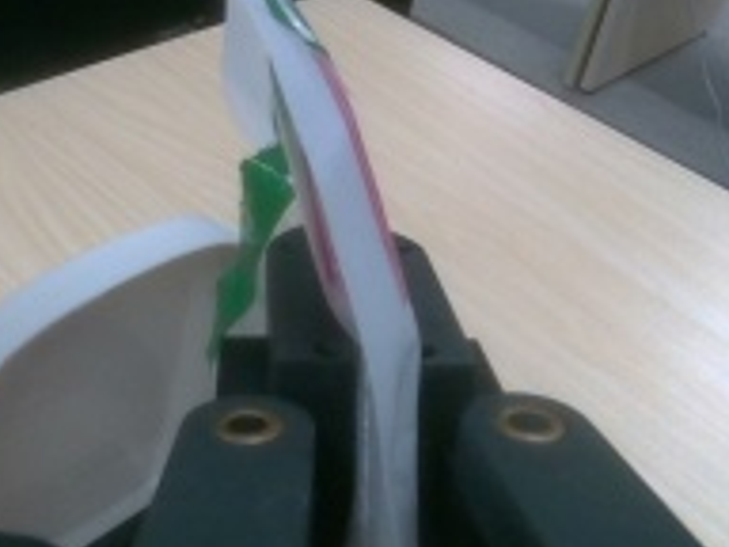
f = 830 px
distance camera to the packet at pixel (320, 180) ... 9 cm
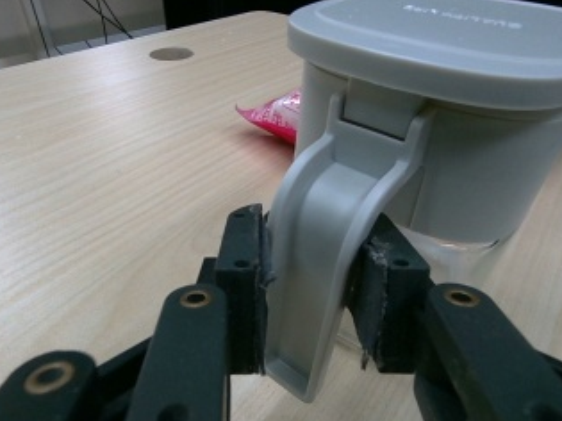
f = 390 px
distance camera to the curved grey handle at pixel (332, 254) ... 8 cm
